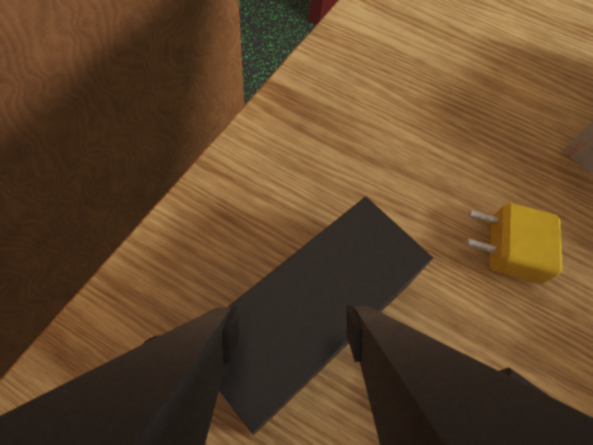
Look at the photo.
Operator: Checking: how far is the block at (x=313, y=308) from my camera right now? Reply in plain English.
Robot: 18.0 cm from the camera.
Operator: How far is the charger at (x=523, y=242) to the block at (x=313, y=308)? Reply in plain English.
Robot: I get 12.4 cm.
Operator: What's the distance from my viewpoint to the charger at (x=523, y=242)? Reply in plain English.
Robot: Its depth is about 22.4 cm.
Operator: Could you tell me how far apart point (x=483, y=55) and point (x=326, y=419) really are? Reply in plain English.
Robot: Somewhere around 28.4 cm.
